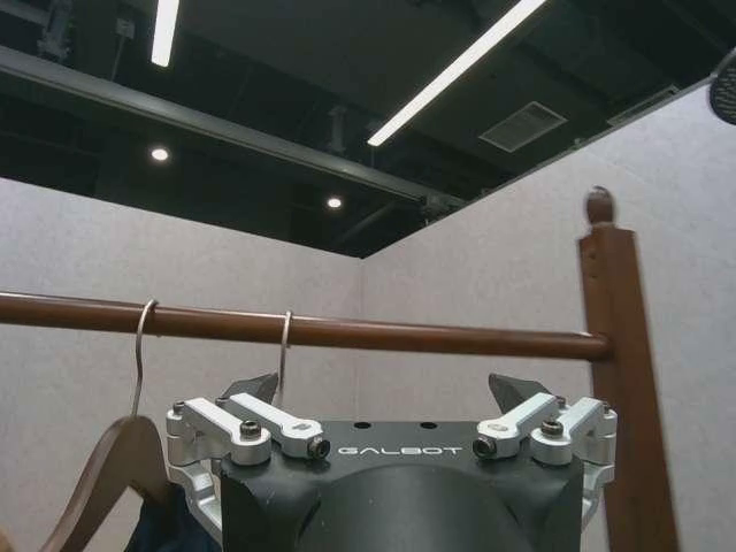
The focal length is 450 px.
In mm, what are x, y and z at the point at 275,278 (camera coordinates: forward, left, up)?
(2414, 471, 1)

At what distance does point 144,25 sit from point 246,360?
2.863m

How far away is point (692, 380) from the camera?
3.568ft

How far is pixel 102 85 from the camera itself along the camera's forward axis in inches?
132.49

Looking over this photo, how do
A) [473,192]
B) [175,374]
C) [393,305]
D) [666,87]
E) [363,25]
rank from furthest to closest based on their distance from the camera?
[473,192]
[666,87]
[363,25]
[393,305]
[175,374]

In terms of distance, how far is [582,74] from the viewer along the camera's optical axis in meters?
3.397

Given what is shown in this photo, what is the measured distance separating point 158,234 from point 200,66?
2.406 meters

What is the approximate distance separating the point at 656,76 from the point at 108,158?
525.5 cm

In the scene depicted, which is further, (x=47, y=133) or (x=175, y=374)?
(x=47, y=133)

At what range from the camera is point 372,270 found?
8.564 feet

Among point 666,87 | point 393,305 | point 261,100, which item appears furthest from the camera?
point 261,100

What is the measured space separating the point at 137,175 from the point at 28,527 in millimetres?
3817

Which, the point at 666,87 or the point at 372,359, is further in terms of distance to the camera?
the point at 666,87

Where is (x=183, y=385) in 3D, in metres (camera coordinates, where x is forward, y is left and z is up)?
(2.066, 0.829, -0.492)

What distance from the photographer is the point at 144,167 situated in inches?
196.61

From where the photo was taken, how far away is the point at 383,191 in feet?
16.524

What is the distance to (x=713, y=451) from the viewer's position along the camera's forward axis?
1.027 metres

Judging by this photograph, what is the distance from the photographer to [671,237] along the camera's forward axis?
3.911ft

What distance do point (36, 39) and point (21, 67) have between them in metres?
0.616

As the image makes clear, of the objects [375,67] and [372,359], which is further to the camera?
[375,67]

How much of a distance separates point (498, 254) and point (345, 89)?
2.441m

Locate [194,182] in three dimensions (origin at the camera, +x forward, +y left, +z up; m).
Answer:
(4.894, 1.837, 1.056)

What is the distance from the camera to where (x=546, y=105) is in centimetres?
374.2
